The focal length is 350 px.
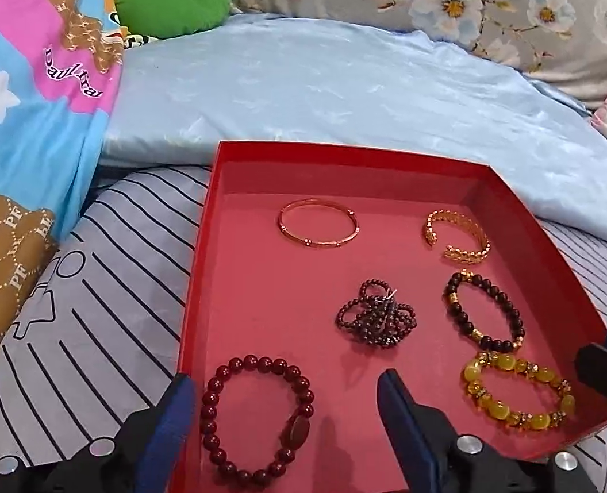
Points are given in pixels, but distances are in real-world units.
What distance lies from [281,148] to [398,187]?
106mm

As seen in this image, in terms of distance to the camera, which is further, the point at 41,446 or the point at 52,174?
the point at 52,174

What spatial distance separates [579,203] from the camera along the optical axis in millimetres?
318

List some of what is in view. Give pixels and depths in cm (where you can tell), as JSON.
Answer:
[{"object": "dark brown bead bracelet", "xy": [485, 312]}, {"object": "dark red bead bracelet", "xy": [258, 419]}, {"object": "yellow bead bracelet", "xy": [519, 399]}, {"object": "light blue quilt", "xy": [370, 94], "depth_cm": 42.7}, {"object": "gold cuff", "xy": [456, 243], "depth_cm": 27.3}, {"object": "red tray", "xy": [542, 243], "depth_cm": 22.4}]

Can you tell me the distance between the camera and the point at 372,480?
0.137 m

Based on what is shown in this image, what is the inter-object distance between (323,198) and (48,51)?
38.0 cm

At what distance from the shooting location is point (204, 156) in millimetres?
299

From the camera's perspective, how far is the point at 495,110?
510 mm

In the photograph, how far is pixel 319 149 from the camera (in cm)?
27.1

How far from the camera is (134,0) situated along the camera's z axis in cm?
58.8

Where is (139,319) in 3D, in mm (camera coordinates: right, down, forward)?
(-97, 42, 189)

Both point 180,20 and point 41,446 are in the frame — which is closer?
point 41,446

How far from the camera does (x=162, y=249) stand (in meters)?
0.236

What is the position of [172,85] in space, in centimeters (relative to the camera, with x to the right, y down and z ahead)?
(-15.6, -20.2, 38.2)

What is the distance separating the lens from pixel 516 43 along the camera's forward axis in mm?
822

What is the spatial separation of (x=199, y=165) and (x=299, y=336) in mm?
201

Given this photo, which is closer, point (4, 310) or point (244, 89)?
point (4, 310)

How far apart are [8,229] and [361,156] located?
0.294m
